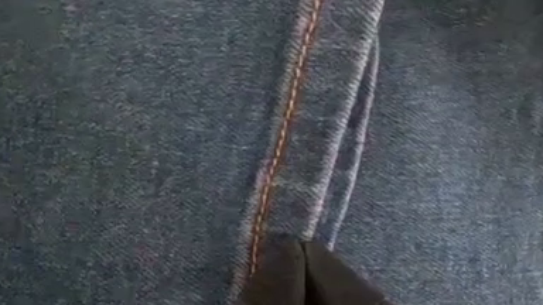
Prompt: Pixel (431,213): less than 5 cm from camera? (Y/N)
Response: N

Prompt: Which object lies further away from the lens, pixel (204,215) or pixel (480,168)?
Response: pixel (480,168)

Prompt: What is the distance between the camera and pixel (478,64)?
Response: 14.3 cm

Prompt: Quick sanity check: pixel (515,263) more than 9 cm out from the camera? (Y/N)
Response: Y

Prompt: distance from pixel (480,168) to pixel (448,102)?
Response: 2.1 cm

